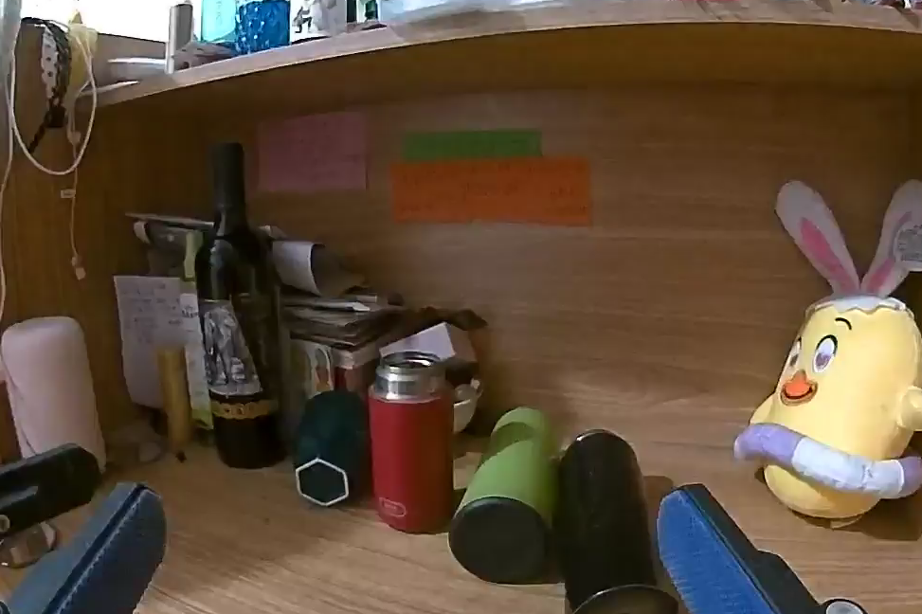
Quick check: the wine bottle @ (233, 268) wider than 2 inches?
Answer:
Yes
closer to camera: the red cup @ (407, 397) or the wine bottle @ (233, 268)?
Answer:
The red cup
Along the viewing direction, how far away is the green cup @ (502, 525)?
Answer:
13.6 inches
Estimate how far the red cup @ (407, 397) lies from the green cup @ (502, 525) in the physical scene.
Answer:
4.3 inches
